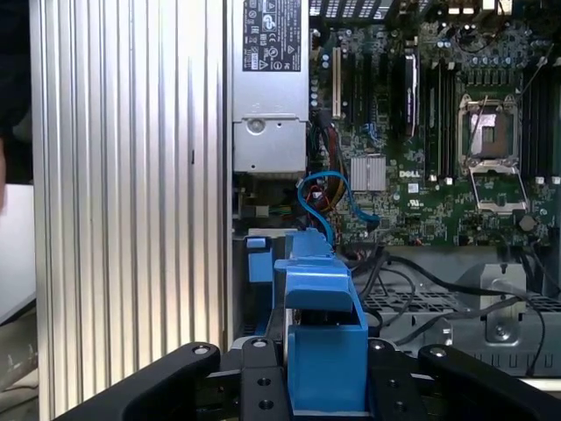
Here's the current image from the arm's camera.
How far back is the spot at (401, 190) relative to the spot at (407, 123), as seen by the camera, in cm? Approximately 7.3 cm
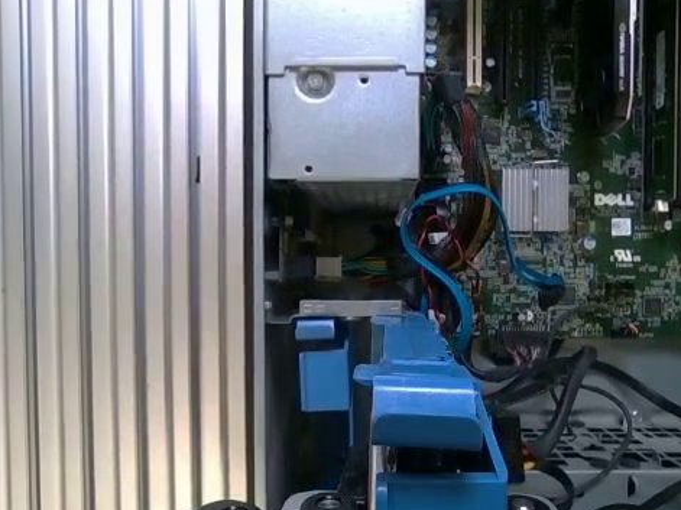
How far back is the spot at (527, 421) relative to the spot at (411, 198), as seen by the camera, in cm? Approximately 8.0 cm
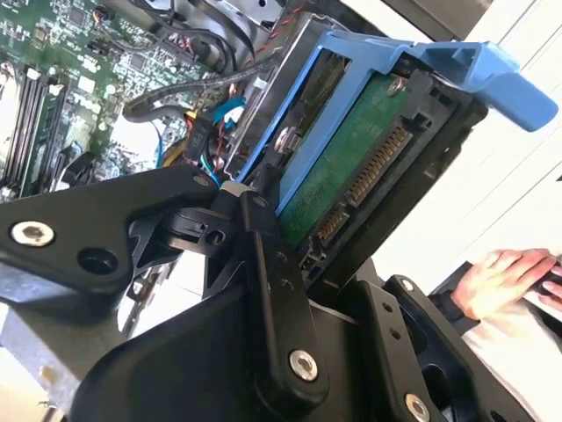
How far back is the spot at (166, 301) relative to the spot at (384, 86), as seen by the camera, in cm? Approximately 18.2 cm
